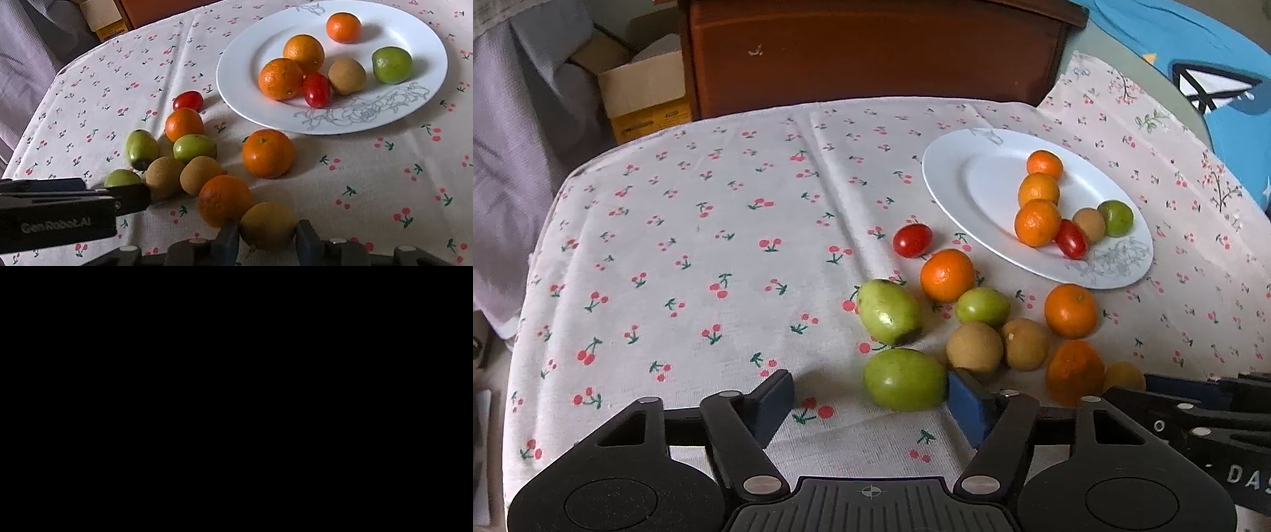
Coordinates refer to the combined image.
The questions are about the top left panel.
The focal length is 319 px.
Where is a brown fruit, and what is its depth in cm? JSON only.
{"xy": [267, 224], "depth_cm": 14.1}
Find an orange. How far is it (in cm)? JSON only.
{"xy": [224, 200], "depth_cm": 17.6}
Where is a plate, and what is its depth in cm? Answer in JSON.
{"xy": [420, 31], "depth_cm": 25.9}
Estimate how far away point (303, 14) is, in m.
0.324
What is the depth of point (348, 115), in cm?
21.3
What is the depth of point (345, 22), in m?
0.268
